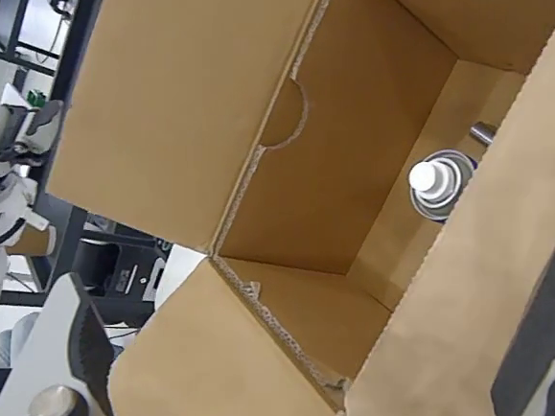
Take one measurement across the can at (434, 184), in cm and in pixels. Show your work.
True size ≈ 4.2 cm
Endpoints: (418, 212), (455, 150)
Size in the image = √((455 - 418)² + (212 - 150)²) = 72 px
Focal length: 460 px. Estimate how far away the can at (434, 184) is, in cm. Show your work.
Distance = focal length × true size / size in the image = 460 × 4.2 / 72 = 26.8 cm
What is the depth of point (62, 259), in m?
0.74
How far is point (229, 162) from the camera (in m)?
0.33
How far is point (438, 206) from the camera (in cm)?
26.7
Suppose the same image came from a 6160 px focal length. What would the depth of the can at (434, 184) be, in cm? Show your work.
Distance = focal length × true size / size in the image = 6160 × 4.2 / 72 = 359.3 cm
